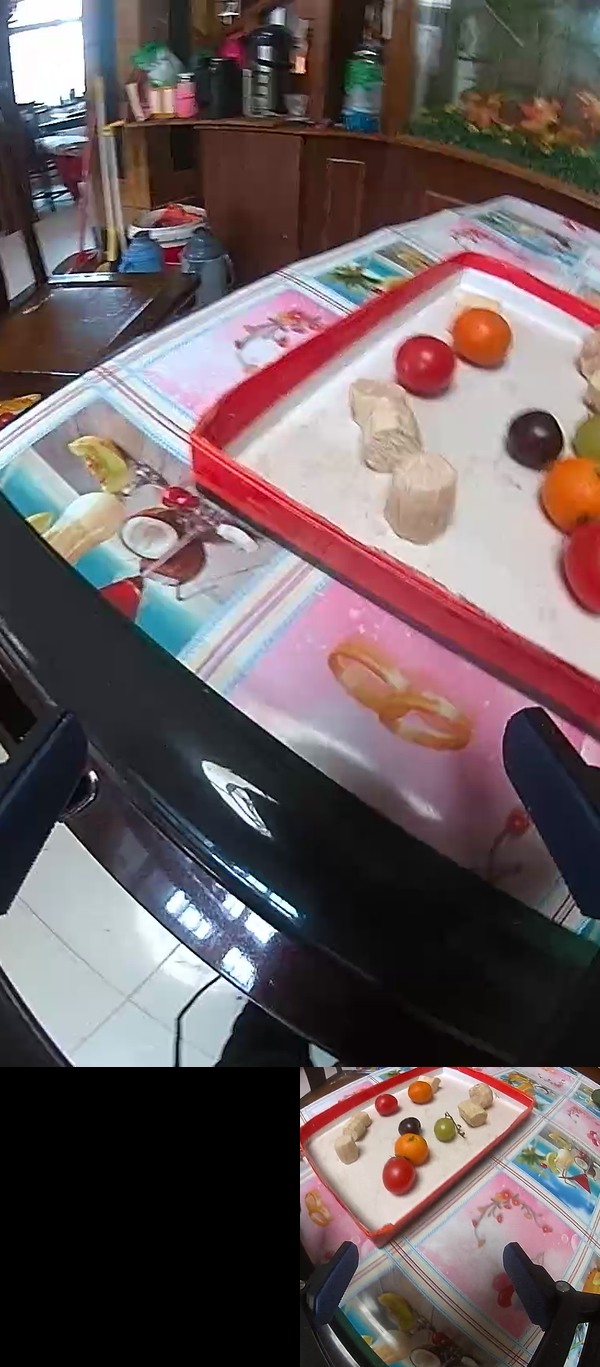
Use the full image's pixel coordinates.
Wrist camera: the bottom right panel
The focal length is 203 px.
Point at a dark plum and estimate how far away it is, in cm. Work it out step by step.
Position in the image: (408, 1126)
Edge pixels: (398, 1126), (420, 1126)
Size in the image = 420 - 398 = 22 px
Physical size ~ 2.6 cm
Depth = focal length * physical size / size in the image = 203 * 2.6 / 22 = 24.0 cm
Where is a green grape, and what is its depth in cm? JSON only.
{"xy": [443, 1129], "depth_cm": 22.1}
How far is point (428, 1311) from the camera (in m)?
0.135
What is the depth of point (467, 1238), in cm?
17.2
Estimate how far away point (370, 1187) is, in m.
0.200
